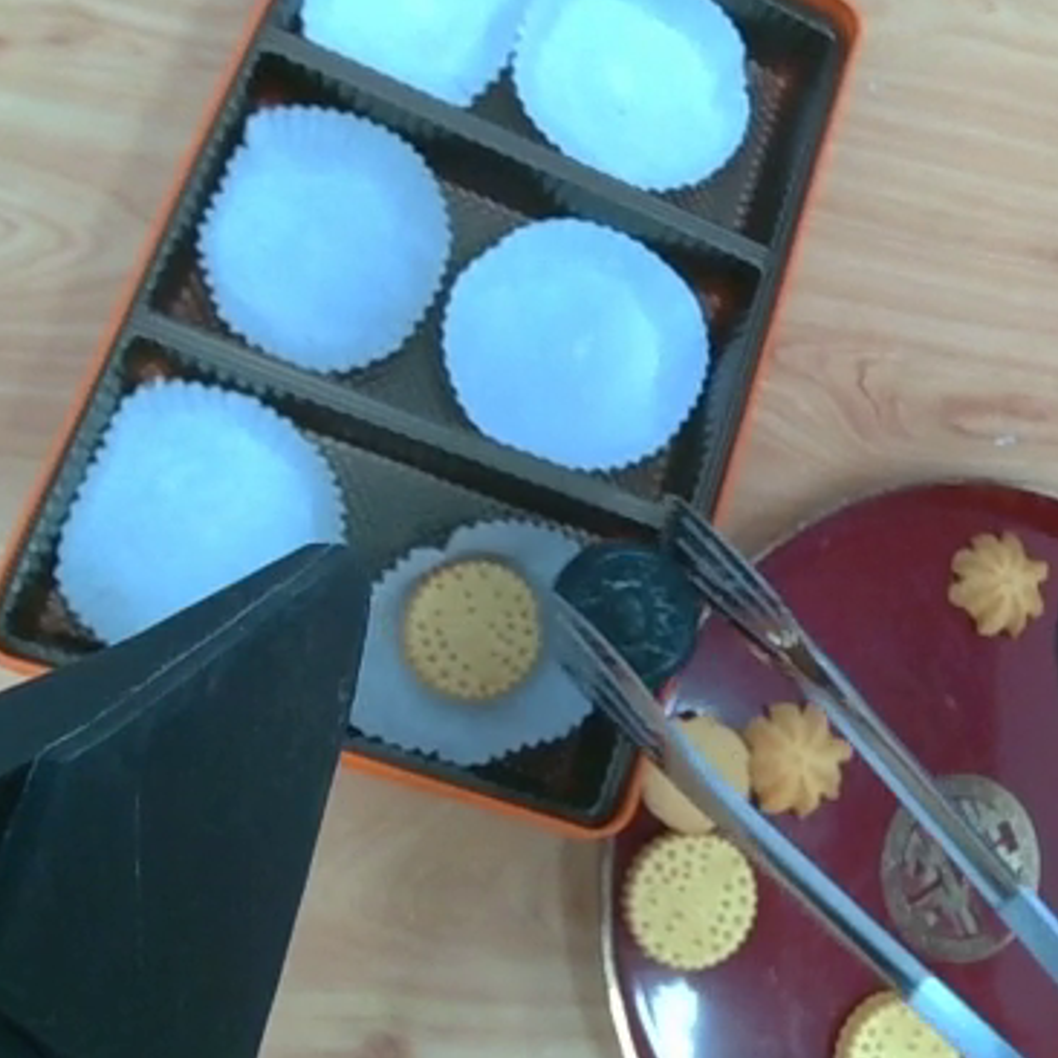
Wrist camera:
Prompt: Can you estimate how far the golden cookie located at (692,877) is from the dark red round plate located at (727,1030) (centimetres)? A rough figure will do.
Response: 6 cm.

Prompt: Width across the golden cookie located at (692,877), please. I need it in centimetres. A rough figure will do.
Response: 5 cm.

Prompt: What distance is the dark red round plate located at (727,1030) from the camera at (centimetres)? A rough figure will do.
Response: 44 cm.

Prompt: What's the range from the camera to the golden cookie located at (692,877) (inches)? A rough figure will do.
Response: 17 in.

